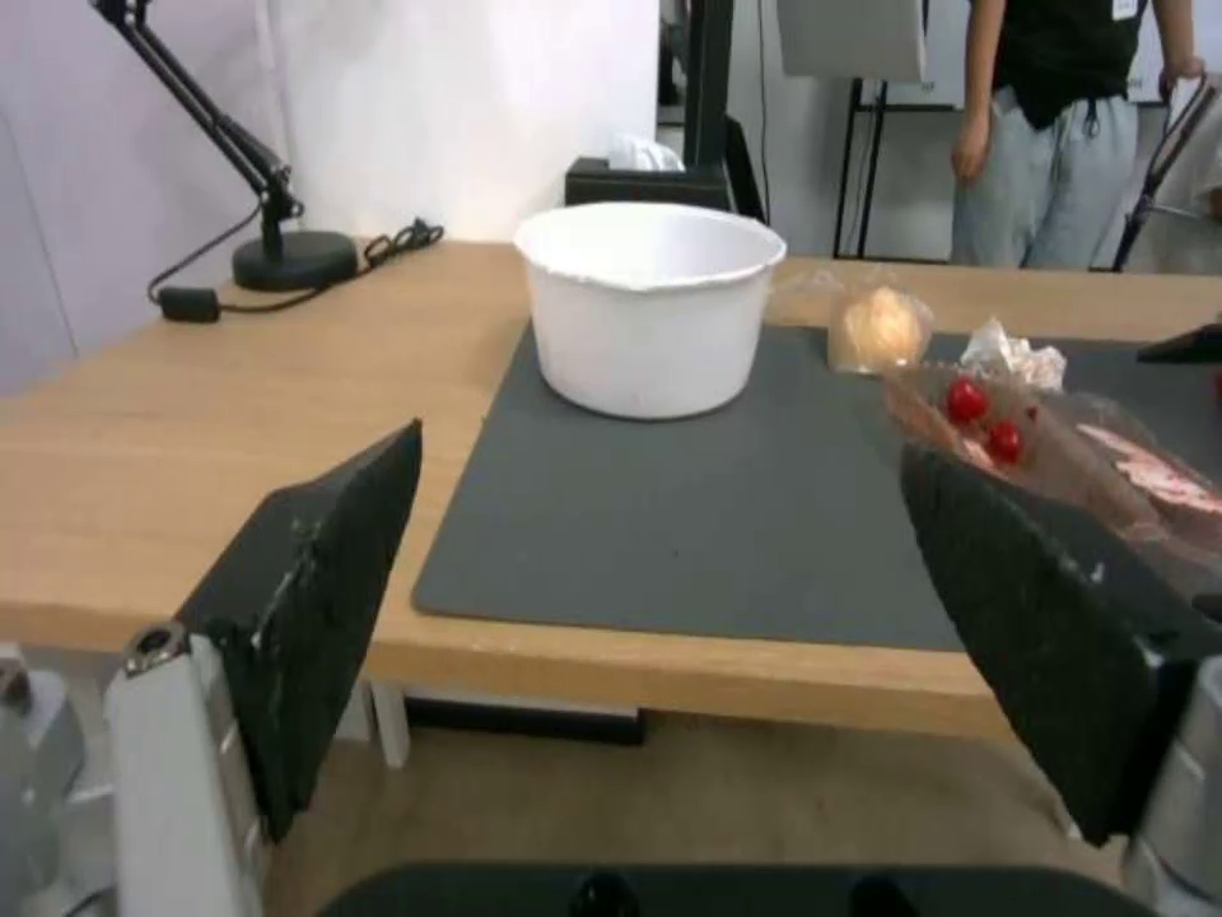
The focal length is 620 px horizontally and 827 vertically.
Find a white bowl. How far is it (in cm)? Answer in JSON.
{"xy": [647, 291], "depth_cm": 43.7}
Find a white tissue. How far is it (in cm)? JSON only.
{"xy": [994, 354], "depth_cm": 55.7}
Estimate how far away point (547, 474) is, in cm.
43.6
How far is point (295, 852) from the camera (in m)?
1.09
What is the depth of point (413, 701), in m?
1.27
